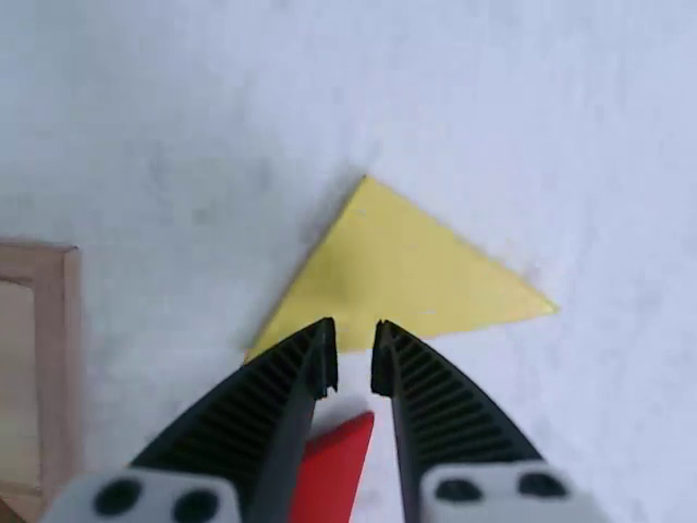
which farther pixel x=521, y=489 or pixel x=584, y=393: Pixel x=584, y=393
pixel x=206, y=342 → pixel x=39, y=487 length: 8.2 centimetres
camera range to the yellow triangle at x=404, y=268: 14.6 centimetres
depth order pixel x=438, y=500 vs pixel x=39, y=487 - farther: Pixel x=39, y=487
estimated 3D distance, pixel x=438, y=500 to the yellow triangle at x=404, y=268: 8.1 centimetres
